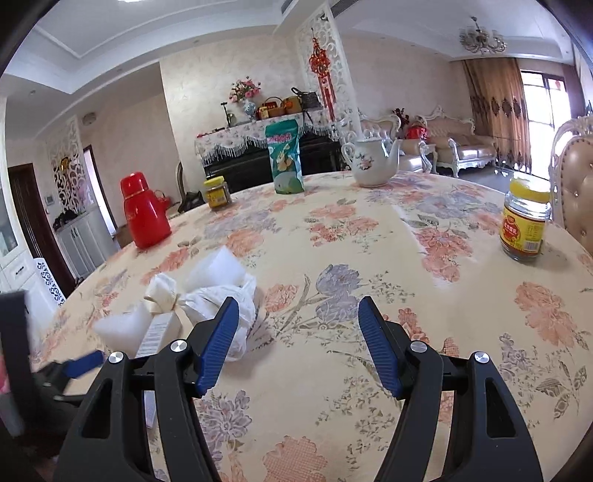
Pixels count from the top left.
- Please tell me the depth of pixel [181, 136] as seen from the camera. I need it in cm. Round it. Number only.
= 223
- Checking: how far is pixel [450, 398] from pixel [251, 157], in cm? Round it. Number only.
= 249
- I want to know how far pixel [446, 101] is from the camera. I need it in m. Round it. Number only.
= 3.28
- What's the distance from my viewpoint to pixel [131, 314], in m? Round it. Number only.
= 0.23
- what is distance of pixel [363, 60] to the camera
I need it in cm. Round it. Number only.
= 262
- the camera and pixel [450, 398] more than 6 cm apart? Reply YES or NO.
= YES
